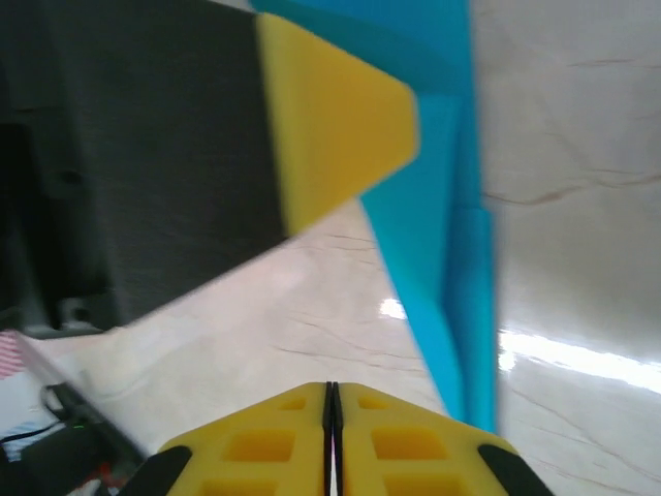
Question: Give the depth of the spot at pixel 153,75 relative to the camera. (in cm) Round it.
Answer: 6 centimeters

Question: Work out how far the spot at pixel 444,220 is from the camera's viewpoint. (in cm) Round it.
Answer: 12 centimeters

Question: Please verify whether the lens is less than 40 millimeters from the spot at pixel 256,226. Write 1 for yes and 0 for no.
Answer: 0

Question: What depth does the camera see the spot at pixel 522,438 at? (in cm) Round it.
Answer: 12 centimeters

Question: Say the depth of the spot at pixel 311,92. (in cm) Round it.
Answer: 7 centimeters

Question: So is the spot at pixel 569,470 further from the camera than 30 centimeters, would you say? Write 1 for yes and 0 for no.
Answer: 0

